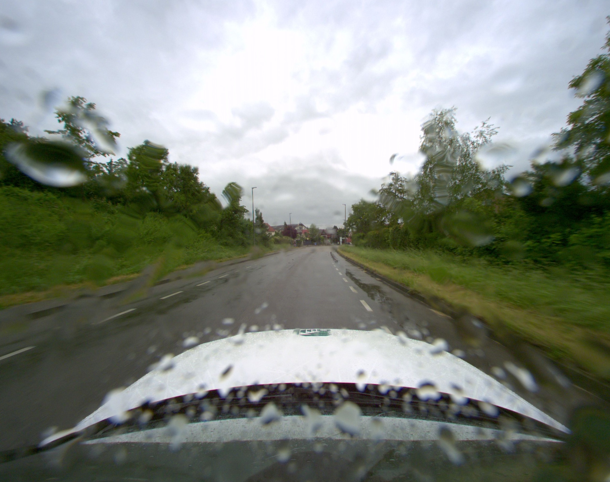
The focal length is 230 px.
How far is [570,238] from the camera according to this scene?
6567 millimetres

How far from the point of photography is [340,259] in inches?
831

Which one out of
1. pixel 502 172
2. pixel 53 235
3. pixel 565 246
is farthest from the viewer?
pixel 502 172

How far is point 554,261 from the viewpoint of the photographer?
707cm

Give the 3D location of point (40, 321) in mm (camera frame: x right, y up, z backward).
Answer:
(-5319, -1592, -4762)

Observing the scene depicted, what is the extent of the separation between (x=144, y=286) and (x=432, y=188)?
17.5 metres

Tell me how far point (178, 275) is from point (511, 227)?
45.1 ft

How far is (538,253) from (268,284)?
29.5 feet

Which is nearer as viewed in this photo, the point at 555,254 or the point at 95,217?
the point at 555,254

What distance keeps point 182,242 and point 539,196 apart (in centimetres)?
2007

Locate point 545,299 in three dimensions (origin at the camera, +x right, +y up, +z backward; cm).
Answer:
(393, -95, -375)

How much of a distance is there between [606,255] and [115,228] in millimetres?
18031

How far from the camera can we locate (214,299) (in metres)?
6.35

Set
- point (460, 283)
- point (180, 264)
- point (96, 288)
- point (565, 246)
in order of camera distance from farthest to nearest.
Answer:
point (180, 264), point (96, 288), point (565, 246), point (460, 283)

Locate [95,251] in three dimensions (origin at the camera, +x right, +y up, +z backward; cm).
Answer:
(-952, -47, -1068)

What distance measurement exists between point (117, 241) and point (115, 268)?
2.85 meters

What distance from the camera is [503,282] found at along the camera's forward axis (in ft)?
14.5

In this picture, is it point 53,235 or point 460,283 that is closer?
point 460,283

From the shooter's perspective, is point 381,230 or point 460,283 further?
point 381,230

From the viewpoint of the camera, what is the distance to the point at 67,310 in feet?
18.1

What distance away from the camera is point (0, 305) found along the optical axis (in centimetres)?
536

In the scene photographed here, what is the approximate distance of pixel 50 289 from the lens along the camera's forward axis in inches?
273

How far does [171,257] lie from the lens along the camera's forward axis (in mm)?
13835
